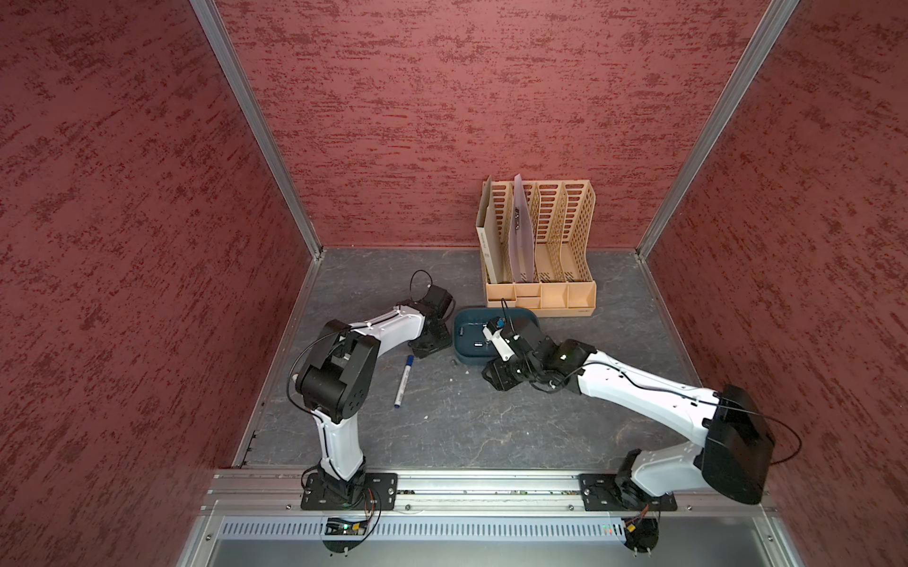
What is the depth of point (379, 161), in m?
0.99
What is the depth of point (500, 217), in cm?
110.5
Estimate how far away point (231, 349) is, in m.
0.82
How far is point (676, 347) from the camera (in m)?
1.03
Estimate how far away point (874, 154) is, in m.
0.57
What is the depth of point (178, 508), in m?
0.67
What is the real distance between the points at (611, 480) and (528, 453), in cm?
18.7
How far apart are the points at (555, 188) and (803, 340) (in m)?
0.68
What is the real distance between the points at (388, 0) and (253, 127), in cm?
47.1
